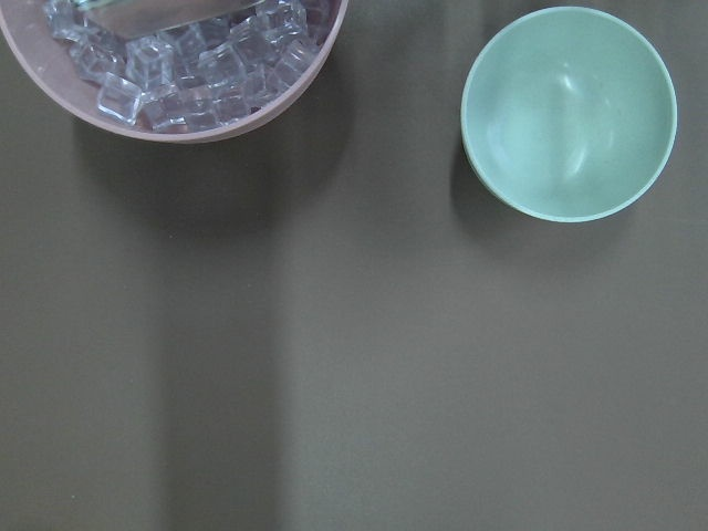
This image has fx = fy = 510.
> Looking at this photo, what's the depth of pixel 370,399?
37.0cm
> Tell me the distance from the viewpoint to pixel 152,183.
36.9cm
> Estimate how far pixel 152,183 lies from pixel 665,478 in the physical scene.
43.0cm
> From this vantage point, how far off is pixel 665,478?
37.2cm
